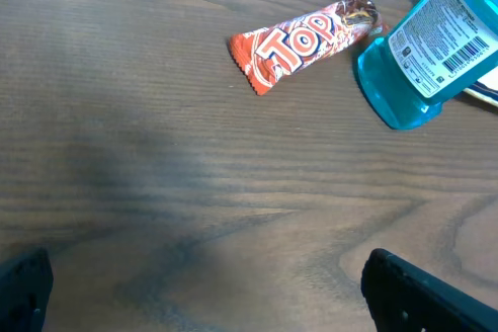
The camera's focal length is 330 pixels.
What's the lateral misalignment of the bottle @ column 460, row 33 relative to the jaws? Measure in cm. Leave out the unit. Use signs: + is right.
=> +16.3
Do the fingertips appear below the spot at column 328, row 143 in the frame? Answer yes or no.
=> Yes.
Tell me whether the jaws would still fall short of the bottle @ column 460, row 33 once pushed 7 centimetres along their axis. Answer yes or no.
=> Yes.
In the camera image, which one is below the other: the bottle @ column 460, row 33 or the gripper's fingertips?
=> The gripper's fingertips.
